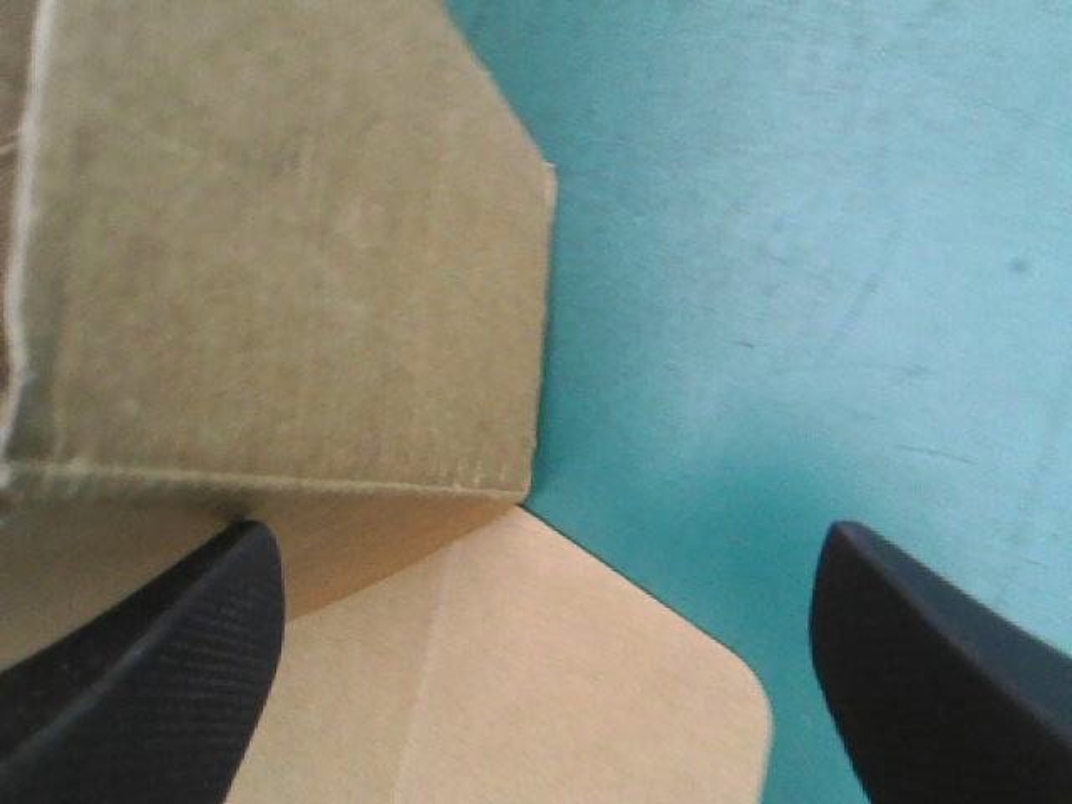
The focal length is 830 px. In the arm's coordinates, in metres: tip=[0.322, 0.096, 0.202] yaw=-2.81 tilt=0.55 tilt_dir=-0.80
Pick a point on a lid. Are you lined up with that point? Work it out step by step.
Lid: at (505, 687)
Where the gripper would land: (641, 527)
Error right in the picture ≈ -0.040 m
Error up in the picture ≈ -0.048 m
Picture right, in the arm's axes = (cos(yaw), sin(yaw)) = (cos(-2.81), sin(-2.81)) = (-0.946, -0.326)
Picture up, in the arm's axes = (-sin(yaw), cos(yaw)) = (0.326, -0.946)
Move = error right × picture right + error up × picture up = -0.040 × (-0.946, -0.326) + (-0.048) × (0.326, -0.946) = (0.022, 0.058) m
Goal = tip + move = (0.322, 0.096) + (0.022, 0.058) = (0.344, 0.154) m
Length of the move = √(0.022² + 0.058²) = 0.062 m
Lined up (within 0.02 m)? 0.062 ≥ 0.02, so no
